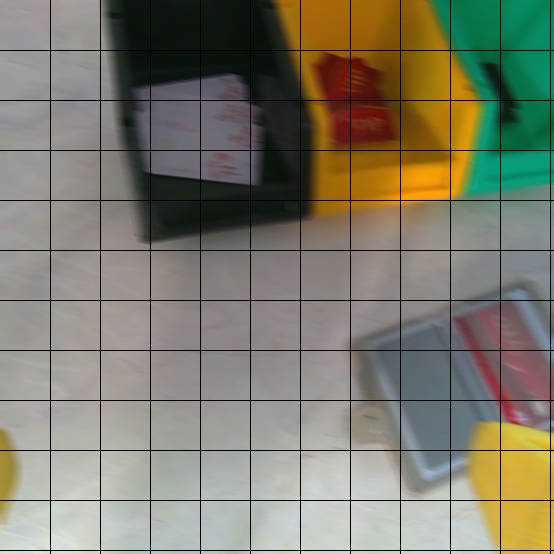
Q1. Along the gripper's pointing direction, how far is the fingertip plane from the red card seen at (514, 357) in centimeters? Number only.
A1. 19.3

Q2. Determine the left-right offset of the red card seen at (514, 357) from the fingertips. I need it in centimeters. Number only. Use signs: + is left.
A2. -19.7

